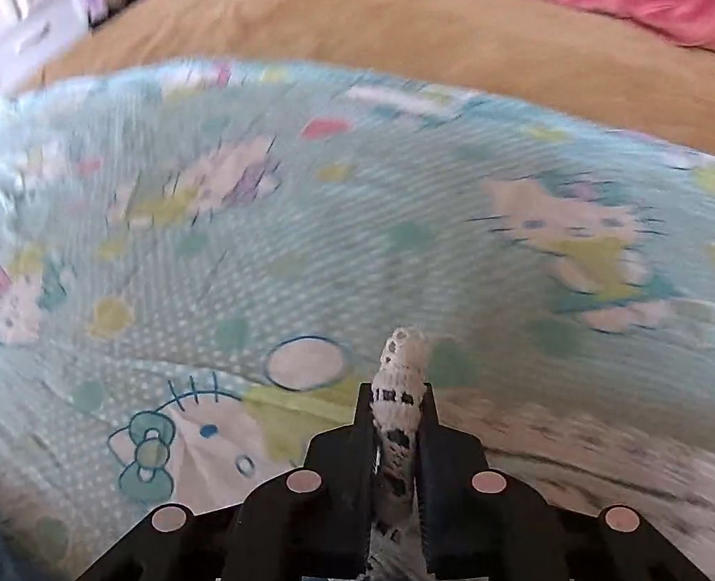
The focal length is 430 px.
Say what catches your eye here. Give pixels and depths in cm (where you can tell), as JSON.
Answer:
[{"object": "lace hem", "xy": [401, 367]}, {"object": "bed", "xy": [460, 22], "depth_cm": 39.8}]

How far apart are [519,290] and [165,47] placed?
1.849 ft

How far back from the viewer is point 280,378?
0.18 meters

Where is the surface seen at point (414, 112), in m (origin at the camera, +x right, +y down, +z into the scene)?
(0.038, -0.124, 0.281)

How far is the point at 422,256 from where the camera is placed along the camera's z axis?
20.5cm

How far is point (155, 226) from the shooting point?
25.1cm

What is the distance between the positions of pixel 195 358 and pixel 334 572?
0.15m

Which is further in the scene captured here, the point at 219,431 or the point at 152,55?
the point at 152,55

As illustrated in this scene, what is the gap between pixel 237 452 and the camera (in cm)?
16.1

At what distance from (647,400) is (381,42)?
0.39m

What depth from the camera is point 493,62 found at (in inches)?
12.88

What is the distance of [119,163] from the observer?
307mm

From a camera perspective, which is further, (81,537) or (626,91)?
(626,91)

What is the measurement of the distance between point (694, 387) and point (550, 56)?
1.067 ft

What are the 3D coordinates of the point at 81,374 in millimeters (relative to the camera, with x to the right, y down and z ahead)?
(-148, 44, 193)

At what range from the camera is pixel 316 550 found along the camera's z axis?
0.211ft

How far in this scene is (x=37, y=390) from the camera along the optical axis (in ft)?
0.63

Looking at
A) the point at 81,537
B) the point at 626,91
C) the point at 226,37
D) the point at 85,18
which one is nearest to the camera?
the point at 81,537
